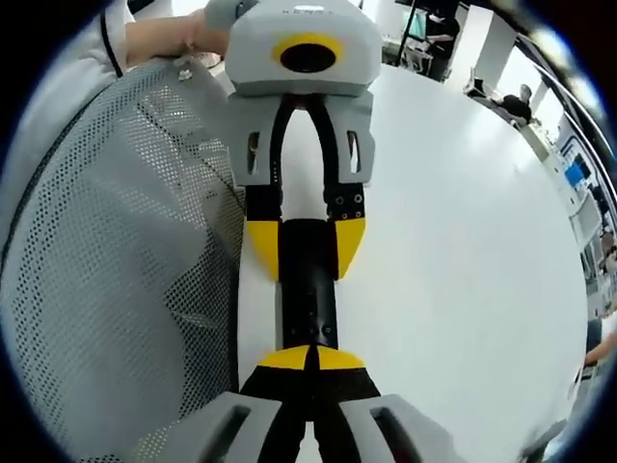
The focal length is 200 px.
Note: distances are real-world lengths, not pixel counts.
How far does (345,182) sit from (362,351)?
121 mm

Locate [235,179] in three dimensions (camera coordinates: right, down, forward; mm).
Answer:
(-47, -43, 119)

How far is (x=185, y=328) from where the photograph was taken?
0.427 ft

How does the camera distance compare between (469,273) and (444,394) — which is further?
(469,273)

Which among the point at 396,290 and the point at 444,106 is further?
the point at 444,106

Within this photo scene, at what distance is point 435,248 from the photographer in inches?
6.77

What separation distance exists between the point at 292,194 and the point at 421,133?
244 millimetres

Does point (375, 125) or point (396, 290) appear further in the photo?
point (375, 125)

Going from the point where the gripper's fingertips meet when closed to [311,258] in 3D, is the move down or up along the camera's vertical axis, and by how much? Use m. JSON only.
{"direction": "up", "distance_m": 0.047}

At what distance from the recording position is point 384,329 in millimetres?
143

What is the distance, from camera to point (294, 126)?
0.23 meters

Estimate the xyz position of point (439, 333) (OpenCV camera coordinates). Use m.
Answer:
(0.114, 0.075, 0.141)

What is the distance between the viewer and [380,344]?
138mm

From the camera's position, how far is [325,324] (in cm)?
13.1

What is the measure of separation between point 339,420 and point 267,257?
4.36 inches

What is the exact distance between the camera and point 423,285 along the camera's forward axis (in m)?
0.16

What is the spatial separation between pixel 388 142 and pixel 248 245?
218 millimetres

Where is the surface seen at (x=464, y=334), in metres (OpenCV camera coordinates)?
(0.148, 0.083, 0.139)

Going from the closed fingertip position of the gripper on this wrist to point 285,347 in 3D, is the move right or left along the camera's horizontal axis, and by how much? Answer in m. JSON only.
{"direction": "left", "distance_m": 0.027}

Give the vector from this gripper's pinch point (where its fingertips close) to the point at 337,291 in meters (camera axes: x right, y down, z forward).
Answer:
(0.011, -0.021, 0.026)

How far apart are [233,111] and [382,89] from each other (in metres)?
0.39

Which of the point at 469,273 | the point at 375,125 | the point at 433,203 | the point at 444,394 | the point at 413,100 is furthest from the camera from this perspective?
the point at 413,100

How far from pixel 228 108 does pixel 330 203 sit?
0.09 metres

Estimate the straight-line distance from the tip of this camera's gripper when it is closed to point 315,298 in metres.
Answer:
0.02

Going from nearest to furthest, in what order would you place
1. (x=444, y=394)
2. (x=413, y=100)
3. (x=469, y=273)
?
(x=444, y=394) < (x=469, y=273) < (x=413, y=100)

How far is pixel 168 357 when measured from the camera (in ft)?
0.35

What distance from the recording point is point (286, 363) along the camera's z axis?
0.08 metres
